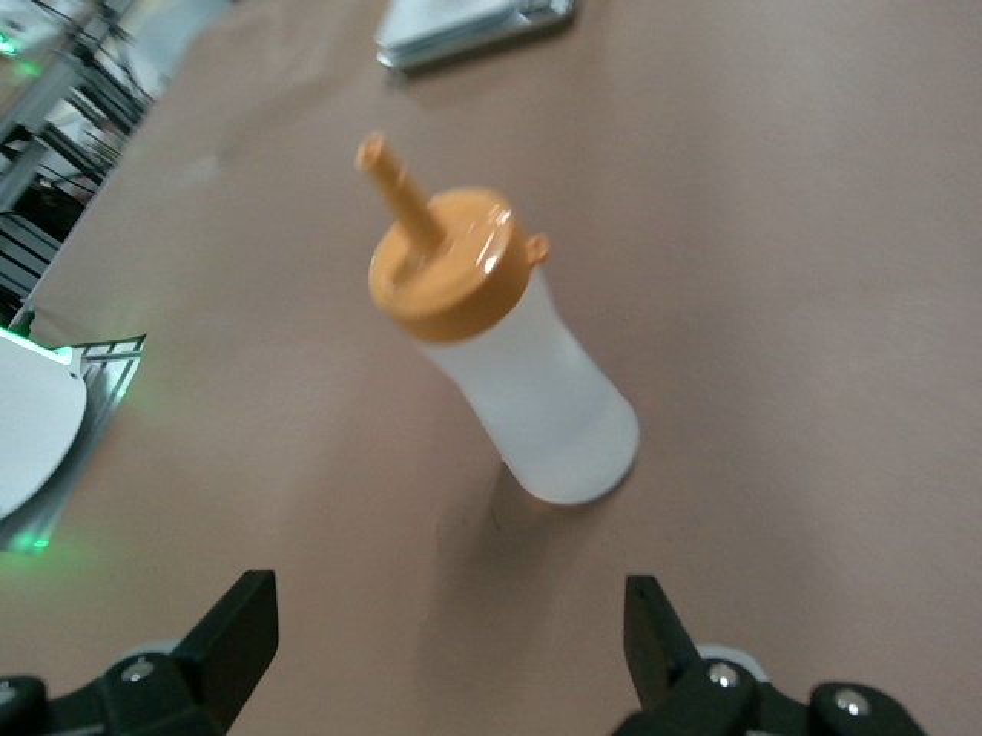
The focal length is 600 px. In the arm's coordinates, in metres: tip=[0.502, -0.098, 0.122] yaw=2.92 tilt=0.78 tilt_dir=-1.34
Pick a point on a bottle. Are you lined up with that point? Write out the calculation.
Bottle: pixel (454, 276)
Spot straight below the gripper: (581, 645)
Offset right in the image ≈ 0.013 m (measured parallel to the ground, though from here the point appears left of the landing spot)
Offset up in the image ≈ 0.084 m
Image right, in the arm's axes = (cos(yaw), sin(yaw)) = (cos(2.92), sin(2.92)) = (-0.976, 0.220)
Image up, in the arm's axes = (-sin(yaw), cos(yaw)) = (-0.220, -0.976)
Move = offset right × image right + offset up × image up = 0.013 × (-0.976, 0.220) + 0.084 × (-0.220, -0.976) = (-0.031, -0.079) m
Target = tip + move = (0.502, -0.098) + (-0.031, -0.079) = (0.471, -0.177) m
Distance to move = √((-0.031)² + (-0.079)²) = 0.085 m
Lined up (within 0.02 m)? 0.085 ≥ 0.02, so no
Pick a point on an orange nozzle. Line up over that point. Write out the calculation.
Orange nozzle: pixel (376, 160)
Spot straight below the gripper: (581, 645)
Offset right in the image ≈ 0.010 m (measured parallel to the ground, though from here the point appears left of the landing spot)
Offset up in the image ≈ 0.092 m
Image right, in the arm's axes = (cos(yaw), sin(yaw)) = (cos(2.92), sin(2.92)) = (-0.976, 0.220)
Image up, in the arm's axes = (-sin(yaw), cos(yaw)) = (-0.220, -0.976)
Move = offset right × image right + offset up × image up = 0.010 × (-0.976, 0.220) + 0.092 × (-0.220, -0.976) = (-0.030, -0.088) m
Target = tip + move = (0.502, -0.098) + (-0.030, -0.088) = (0.472, -0.186) m
Distance to move = √((-0.030)² + (-0.088)²) = 0.093 m
Lined up to begin with (within 0.02 m)? 0.093 ≥ 0.02, so no
